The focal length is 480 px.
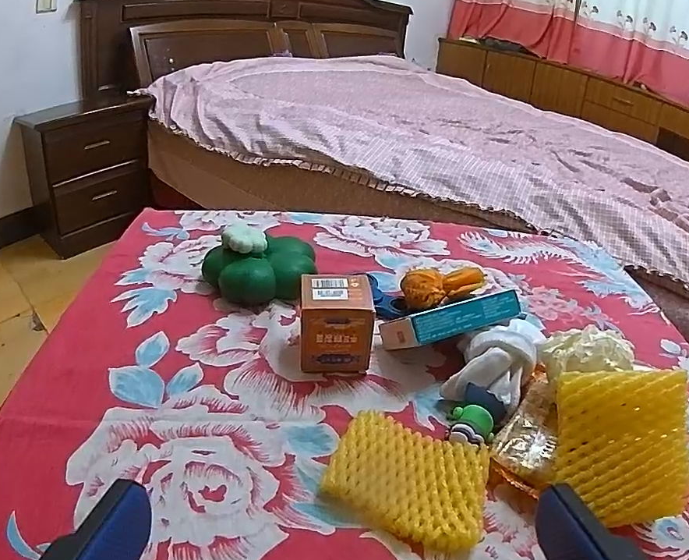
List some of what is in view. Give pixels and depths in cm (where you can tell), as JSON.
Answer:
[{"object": "green flower-shaped cushion", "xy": [258, 269], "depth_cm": 36.4}, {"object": "orange box", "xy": [337, 324], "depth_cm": 28.7}, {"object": "blue-green carton", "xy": [448, 317], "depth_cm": 30.0}, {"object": "crinkled clear wrapper", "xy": [522, 448]}, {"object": "flat yellow foam net", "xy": [404, 488]}, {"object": "small green toy", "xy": [471, 416], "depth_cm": 25.5}]

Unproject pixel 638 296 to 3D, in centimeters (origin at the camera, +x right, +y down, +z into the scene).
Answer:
(31.9, 0.8, 45.2)

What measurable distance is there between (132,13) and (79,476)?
198.2cm

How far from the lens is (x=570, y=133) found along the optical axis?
1694 mm

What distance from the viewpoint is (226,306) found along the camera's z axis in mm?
364

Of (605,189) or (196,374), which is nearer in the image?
(196,374)

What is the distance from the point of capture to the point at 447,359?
0.33 meters

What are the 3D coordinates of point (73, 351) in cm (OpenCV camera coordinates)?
(-19.4, 4.5, 30.2)

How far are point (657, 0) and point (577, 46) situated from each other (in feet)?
2.41

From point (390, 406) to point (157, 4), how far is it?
2036mm

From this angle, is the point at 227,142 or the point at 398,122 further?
the point at 398,122

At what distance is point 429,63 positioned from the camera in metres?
3.30

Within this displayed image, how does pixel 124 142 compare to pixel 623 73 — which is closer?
pixel 124 142

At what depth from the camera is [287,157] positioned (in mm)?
1186

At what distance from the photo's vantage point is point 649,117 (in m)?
2.46

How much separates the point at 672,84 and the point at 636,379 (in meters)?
3.36

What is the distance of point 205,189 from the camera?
1.44 m

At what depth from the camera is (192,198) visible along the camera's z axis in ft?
4.96
